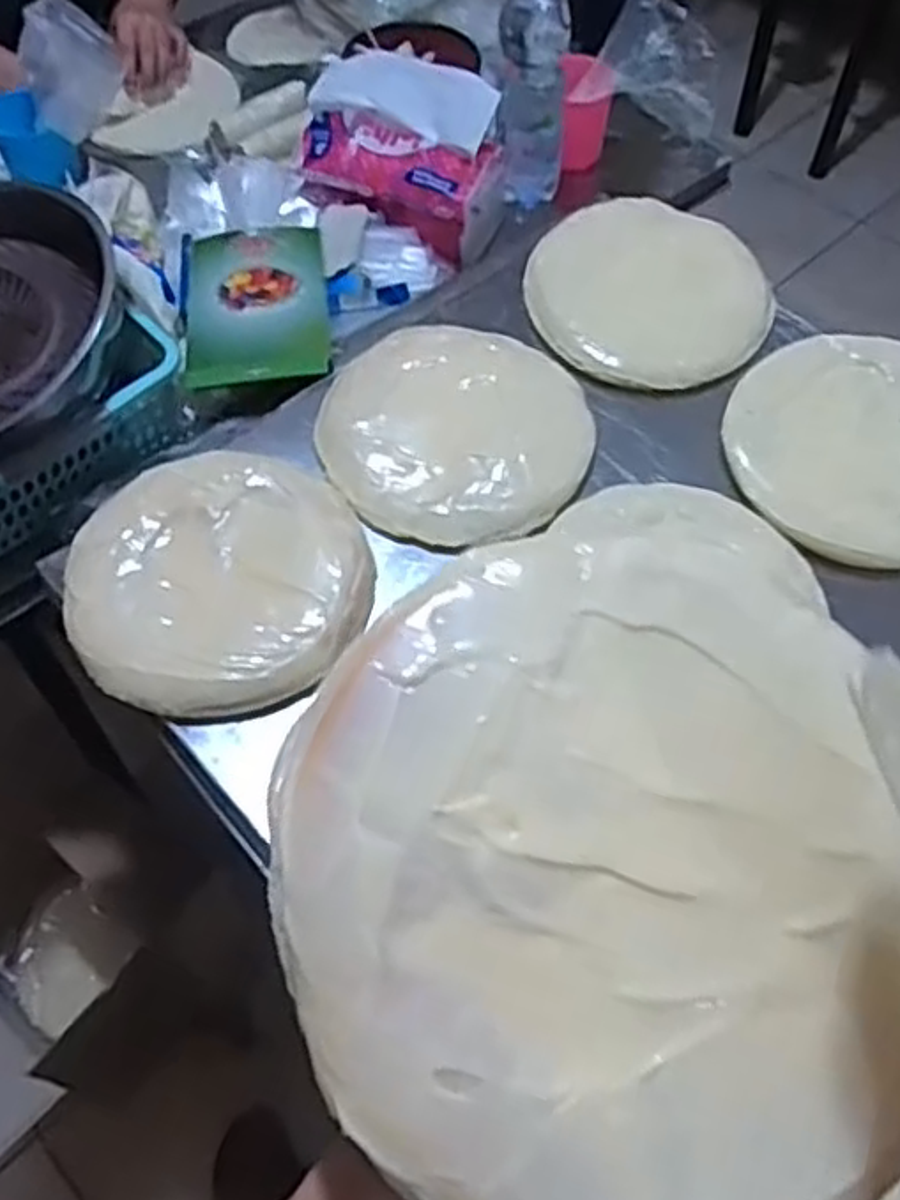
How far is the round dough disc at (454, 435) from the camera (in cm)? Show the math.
Edges: (312, 435), (596, 435)
True size ≈ 21.2 cm
Size in pixels = 596 - 312 = 284 px
Focal length ≈ 1030 px
Distance from the camera = focal length * true size / size in pixels = 1030 * 21.2 / 284 = 76.9 cm
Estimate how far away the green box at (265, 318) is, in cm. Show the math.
Edges: (258, 228), (258, 383)
True size ≈ 13.0 cm
Size in pixels = 383 - 228 = 155 px
Distance from the camera = focal length * true size / size in pixels = 1030 * 13.0 / 155 = 86.4 cm
